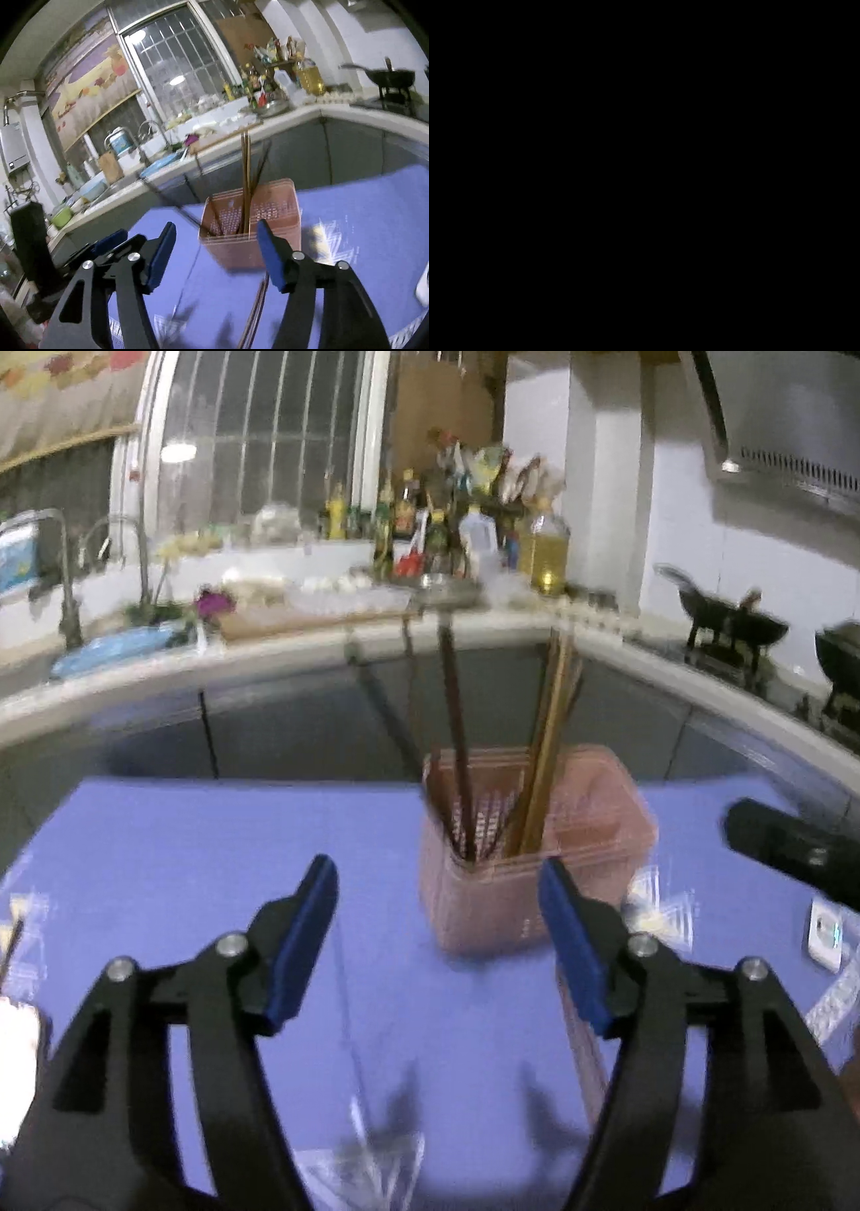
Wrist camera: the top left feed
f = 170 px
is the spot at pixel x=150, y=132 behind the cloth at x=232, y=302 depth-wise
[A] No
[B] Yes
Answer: [B]
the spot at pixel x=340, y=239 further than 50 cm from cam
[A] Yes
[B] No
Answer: [B]
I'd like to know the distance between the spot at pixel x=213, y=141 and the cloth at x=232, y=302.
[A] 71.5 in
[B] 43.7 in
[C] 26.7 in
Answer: [C]
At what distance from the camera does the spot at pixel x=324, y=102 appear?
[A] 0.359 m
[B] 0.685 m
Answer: [B]
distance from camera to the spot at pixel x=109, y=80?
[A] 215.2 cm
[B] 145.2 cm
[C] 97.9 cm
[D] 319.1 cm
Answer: [C]
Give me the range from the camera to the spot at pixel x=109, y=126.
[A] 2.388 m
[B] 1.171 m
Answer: [B]
